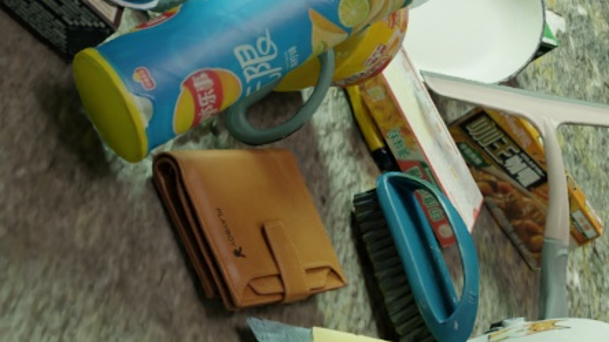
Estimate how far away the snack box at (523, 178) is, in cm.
112.7
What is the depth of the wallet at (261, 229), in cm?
79.3
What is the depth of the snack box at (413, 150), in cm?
103.5
